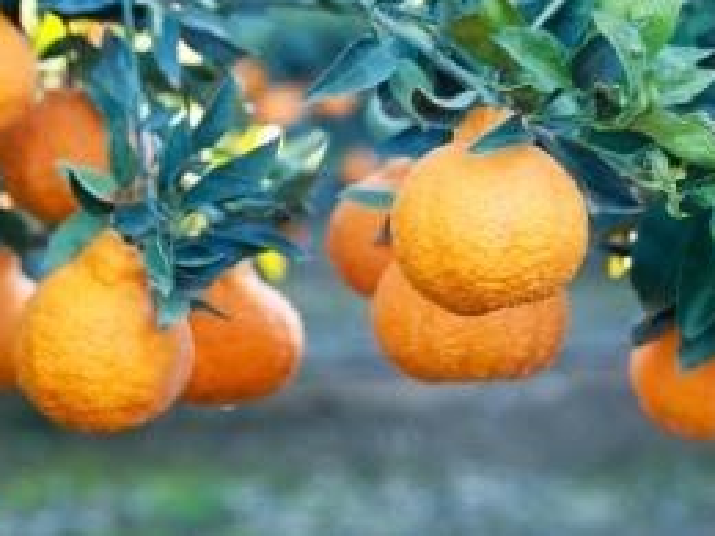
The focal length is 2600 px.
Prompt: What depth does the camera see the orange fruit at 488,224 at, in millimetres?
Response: 1132 mm

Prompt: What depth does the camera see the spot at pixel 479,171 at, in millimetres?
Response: 1143 mm

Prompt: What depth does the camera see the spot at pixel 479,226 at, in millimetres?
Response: 1132 mm

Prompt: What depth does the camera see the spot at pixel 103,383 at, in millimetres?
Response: 1221 mm

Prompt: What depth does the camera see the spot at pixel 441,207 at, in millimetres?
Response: 1139 mm

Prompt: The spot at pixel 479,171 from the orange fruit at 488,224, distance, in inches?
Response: 1.0 in

